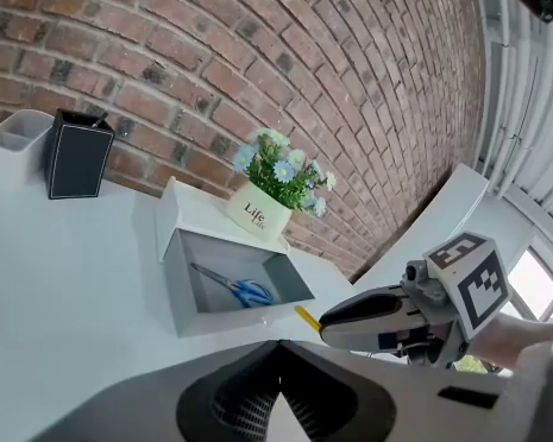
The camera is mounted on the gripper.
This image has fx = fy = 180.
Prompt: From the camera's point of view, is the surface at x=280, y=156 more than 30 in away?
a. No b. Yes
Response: a

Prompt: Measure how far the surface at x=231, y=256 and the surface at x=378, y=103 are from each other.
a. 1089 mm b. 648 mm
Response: b

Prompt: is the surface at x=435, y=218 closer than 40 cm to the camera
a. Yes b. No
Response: b

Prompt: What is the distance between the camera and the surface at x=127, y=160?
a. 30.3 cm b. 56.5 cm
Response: a

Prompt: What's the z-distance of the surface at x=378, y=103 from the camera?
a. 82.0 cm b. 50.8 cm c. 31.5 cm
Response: b

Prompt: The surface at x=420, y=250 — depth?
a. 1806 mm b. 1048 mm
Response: b

